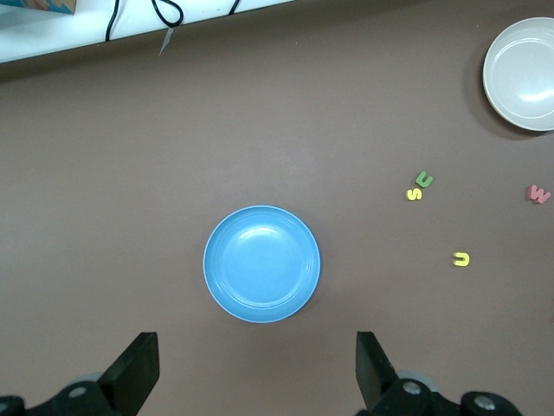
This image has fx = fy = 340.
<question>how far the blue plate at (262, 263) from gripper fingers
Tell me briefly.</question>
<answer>It's 42.0 centimetres.</answer>
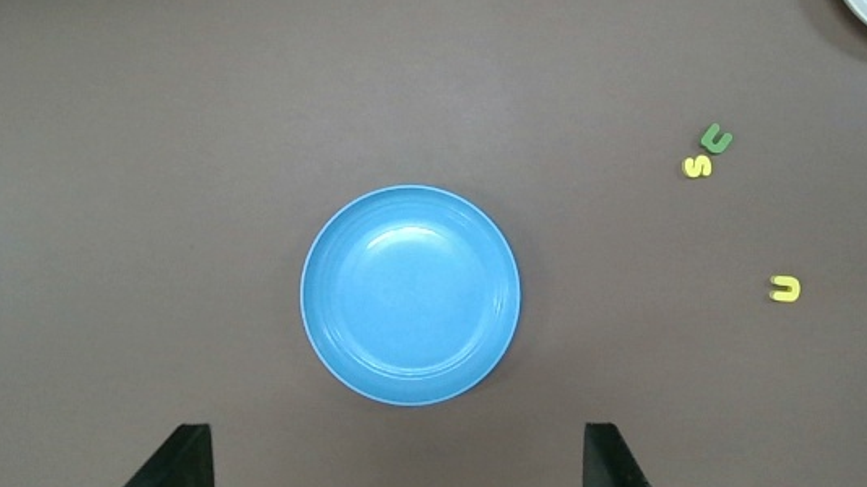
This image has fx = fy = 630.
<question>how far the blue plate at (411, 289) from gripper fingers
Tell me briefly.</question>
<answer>It's 41.9 centimetres.</answer>
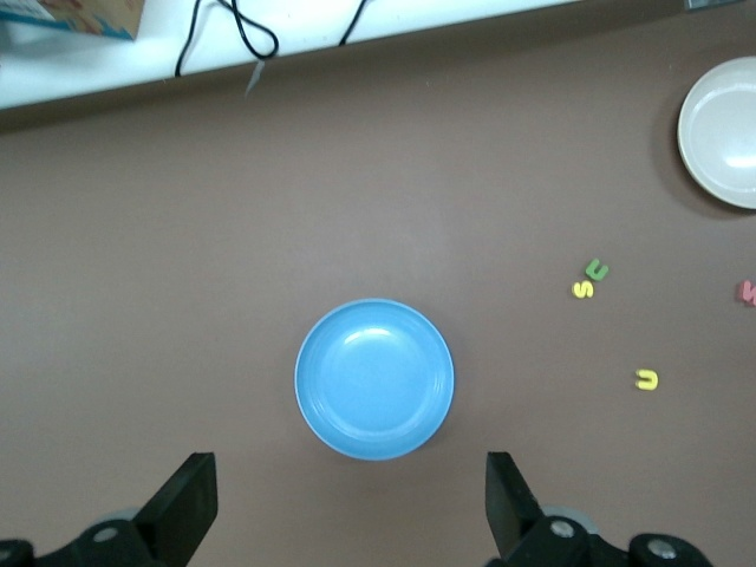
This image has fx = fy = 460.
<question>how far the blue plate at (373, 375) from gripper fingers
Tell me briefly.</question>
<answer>It's 42.3 centimetres.</answer>
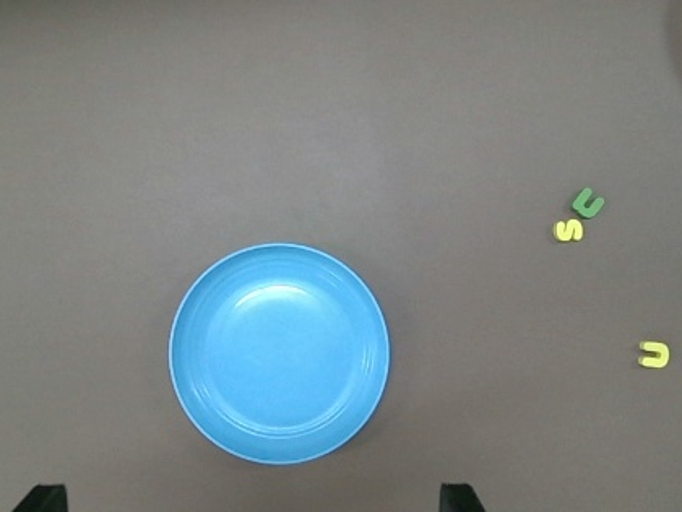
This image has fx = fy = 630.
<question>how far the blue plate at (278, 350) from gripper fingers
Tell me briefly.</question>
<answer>It's 41.8 centimetres.</answer>
